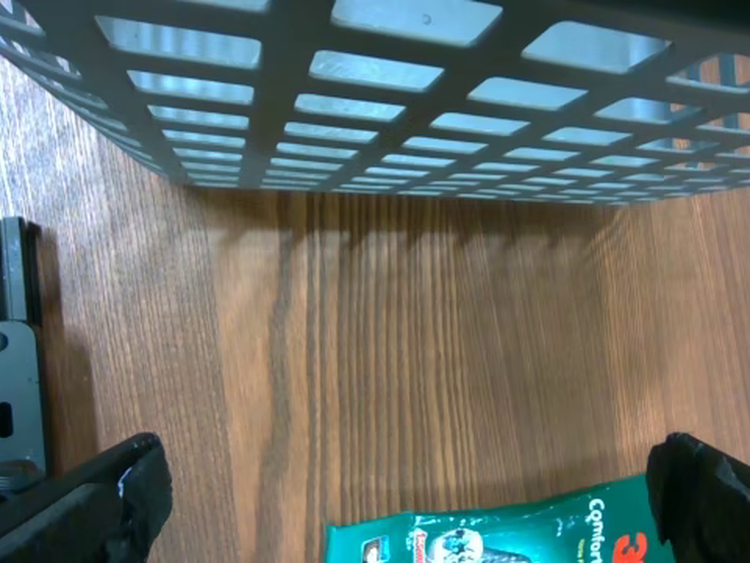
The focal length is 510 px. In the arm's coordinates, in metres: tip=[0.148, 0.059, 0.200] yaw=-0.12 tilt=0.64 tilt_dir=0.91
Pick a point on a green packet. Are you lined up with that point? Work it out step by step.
Green packet: pixel (589, 526)
Going straight down, the gripper lands at: (278, 368)
Gap right in the image ~ 0.207 m
Gap up in the image ~ -0.111 m
Image right, in the arm's axes = (cos(yaw), sin(yaw)) = (cos(-0.12), sin(-0.12)) = (0.993, -0.120)
Image up, in the arm's axes = (-sin(yaw), cos(yaw)) = (0.120, 0.993)
Move = gap right * image right + gap up * image up = 0.207 * (0.993, -0.120) + (-0.111) * (0.120, 0.993) = (0.192, -0.135) m
New position = tip + move = (0.148, 0.059) + (0.192, -0.135) = (0.340, -0.076) m
Distance to move = sqrt(0.192**2 + (-0.135)**2) = 0.235 m
Lined up (within 0.02 m)? 0.235 >= 0.02, so no
